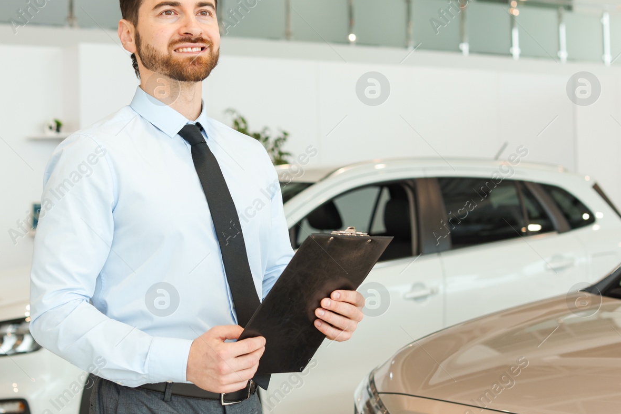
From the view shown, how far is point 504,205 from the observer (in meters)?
3.47

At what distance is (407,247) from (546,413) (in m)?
1.77

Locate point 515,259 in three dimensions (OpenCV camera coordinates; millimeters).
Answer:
(852, 220, 3349)

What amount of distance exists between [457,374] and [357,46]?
7022mm

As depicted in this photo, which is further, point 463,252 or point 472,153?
point 472,153

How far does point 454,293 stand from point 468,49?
21.1 ft

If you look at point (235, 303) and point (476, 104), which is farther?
point (476, 104)

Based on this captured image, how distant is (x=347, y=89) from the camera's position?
22.2ft

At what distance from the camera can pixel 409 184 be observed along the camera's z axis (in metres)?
3.30

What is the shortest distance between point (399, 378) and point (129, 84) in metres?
4.39

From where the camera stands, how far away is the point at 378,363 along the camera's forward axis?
3.05m

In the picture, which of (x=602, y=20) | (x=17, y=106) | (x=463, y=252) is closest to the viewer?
(x=463, y=252)

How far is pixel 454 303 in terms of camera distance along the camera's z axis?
316 cm

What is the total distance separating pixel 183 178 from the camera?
134 cm

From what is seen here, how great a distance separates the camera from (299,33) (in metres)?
8.14

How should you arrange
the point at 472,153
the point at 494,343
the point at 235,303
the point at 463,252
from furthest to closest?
the point at 472,153 → the point at 463,252 → the point at 494,343 → the point at 235,303

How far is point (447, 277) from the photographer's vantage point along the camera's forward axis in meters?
3.17

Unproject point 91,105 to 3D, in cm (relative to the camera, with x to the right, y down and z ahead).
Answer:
(-156, -72, 555)

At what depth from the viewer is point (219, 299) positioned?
4.39 ft

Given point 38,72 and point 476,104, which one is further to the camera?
point 476,104

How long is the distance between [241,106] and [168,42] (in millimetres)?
4951

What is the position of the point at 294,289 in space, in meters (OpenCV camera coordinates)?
(-0.02, 0.13, 1.20)

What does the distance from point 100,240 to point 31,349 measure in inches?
62.7
